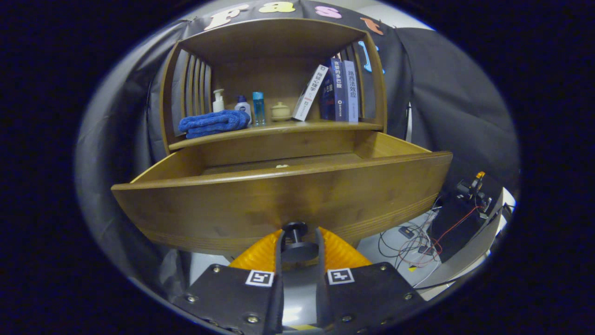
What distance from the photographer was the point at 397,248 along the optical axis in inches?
22.68

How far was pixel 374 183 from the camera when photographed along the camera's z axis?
136mm

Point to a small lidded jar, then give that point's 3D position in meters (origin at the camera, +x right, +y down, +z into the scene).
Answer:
[280,111], at (-0.069, -0.251, 0.498)

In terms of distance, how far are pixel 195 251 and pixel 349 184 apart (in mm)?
209

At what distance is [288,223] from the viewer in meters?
0.14

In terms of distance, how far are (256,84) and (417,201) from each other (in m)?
0.70

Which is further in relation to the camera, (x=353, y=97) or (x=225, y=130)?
(x=353, y=97)

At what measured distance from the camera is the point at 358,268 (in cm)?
6.4

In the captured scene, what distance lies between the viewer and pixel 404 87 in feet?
2.26

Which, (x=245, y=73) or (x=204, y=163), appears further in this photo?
(x=245, y=73)

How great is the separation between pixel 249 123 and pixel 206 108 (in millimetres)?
205

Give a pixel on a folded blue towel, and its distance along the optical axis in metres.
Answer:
(214, 123), 0.309 metres

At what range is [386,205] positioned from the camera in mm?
154

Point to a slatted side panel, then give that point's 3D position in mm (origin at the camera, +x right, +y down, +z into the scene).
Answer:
(193, 83), at (-360, -345, 321)

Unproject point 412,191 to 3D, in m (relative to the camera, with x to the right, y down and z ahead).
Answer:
(0.143, 0.027, 0.157)

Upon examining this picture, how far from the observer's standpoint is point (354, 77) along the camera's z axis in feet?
1.21

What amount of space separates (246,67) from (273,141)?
0.45 meters

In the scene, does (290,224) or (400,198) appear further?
(400,198)

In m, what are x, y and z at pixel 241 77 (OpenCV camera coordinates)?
(-0.254, -0.474, 0.493)

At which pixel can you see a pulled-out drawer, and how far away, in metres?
[279, 200], 0.125 metres

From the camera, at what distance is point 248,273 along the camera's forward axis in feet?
0.20
